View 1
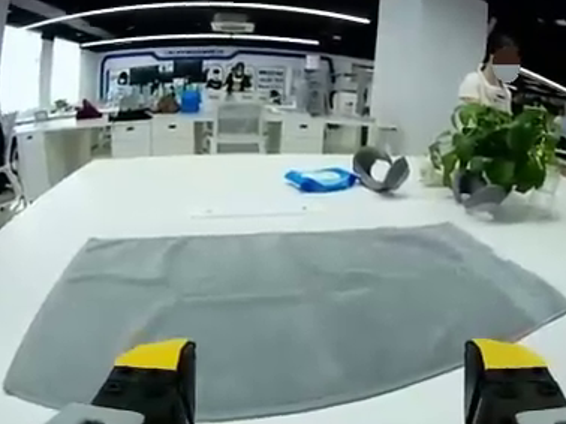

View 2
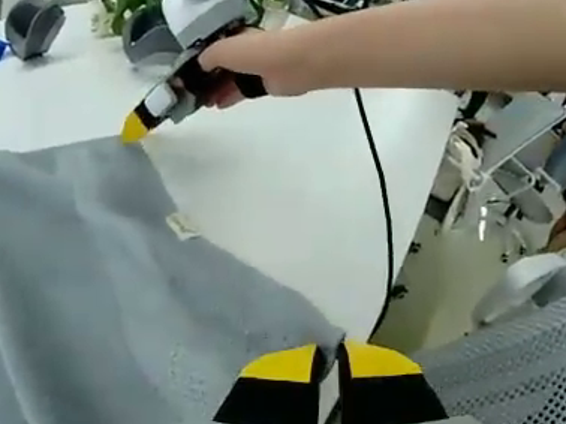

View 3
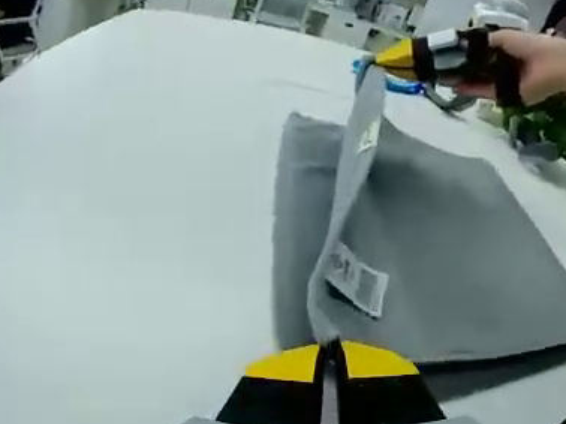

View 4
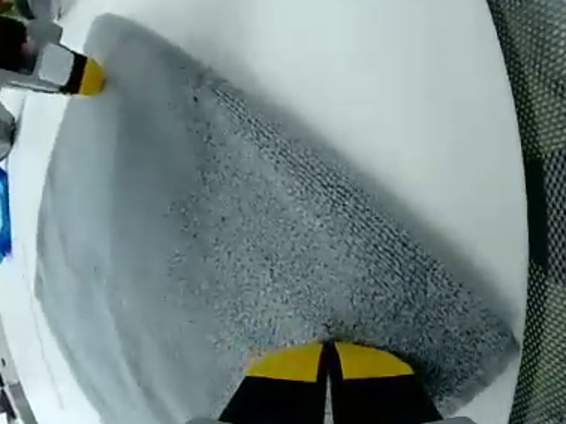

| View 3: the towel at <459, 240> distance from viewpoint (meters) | 0.28 |
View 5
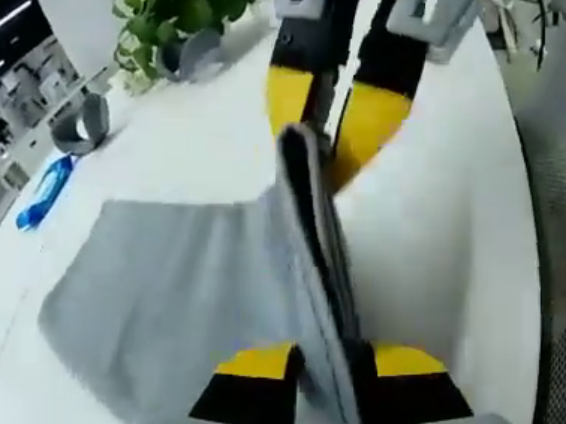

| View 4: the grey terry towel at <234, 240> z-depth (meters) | 0.14 |
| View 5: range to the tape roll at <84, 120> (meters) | 0.50 |
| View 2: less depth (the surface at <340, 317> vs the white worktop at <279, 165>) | surface at <340, 317> |
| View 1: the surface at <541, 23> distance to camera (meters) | 2.58 |
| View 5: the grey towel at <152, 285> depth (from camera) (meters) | 0.23 |
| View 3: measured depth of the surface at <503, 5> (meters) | 0.23 |
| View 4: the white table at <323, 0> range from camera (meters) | 0.12 |
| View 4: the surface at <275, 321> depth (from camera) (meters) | 0.13 |
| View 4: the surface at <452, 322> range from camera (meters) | 0.10 |
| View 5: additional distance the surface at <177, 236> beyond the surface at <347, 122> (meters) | 0.15 |
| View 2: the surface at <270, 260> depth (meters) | 0.27 |
